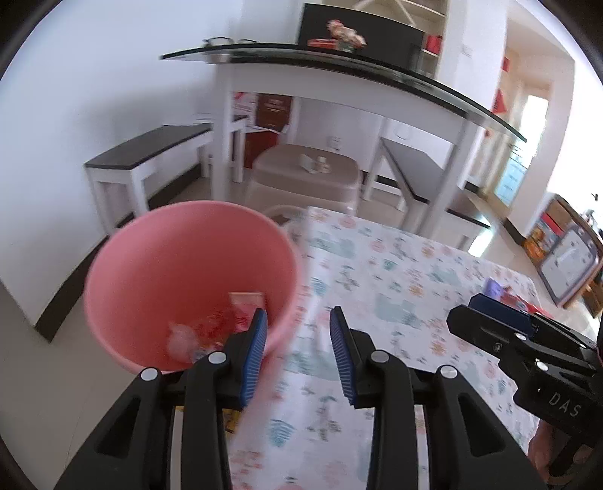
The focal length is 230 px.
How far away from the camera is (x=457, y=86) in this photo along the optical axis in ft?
3.349

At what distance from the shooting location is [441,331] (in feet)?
0.755

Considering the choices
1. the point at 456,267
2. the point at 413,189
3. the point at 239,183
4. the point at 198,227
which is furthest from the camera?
the point at 239,183

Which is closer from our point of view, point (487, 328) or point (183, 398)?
point (183, 398)

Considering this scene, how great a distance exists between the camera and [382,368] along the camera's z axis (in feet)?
0.230

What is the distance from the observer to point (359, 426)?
148mm

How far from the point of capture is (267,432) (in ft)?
0.430

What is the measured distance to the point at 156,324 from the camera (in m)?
0.274

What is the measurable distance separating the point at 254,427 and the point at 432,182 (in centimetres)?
89.8

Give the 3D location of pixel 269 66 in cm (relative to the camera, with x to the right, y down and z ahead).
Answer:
(-6.7, -41.5, 38.1)

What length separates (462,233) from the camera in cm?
62.3

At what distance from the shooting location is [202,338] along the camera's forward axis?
1.069ft

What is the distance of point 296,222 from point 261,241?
4.16 inches

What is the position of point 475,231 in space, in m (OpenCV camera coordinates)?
(0.579, -0.081, 0.608)

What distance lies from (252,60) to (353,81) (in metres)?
0.224

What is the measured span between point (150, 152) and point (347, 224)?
676 mm

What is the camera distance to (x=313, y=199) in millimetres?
517

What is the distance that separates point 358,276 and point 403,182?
589 mm

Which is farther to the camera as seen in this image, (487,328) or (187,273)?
(187,273)

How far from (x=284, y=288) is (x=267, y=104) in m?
1.512

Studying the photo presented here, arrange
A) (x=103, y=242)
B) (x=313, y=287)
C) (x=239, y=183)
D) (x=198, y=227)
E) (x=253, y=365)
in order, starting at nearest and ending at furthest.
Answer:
1. (x=253, y=365)
2. (x=313, y=287)
3. (x=198, y=227)
4. (x=103, y=242)
5. (x=239, y=183)

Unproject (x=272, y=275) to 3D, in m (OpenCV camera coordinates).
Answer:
(-0.031, 0.021, 0.258)
